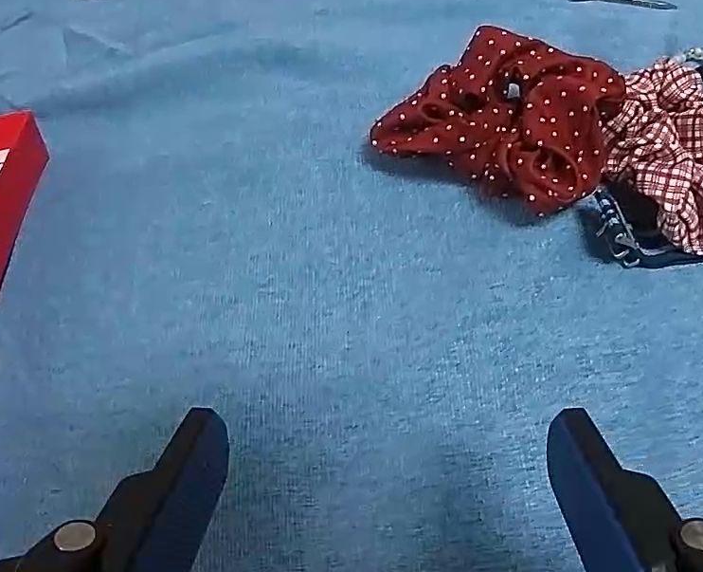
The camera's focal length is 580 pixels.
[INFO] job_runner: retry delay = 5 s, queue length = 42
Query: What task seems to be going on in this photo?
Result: Picking up or sorting small items
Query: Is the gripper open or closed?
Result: It is open
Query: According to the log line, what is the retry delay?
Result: The retry delay is 5 s.
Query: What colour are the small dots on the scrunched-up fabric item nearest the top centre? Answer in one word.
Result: White
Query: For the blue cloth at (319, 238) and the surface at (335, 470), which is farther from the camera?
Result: the blue cloth at (319, 238)
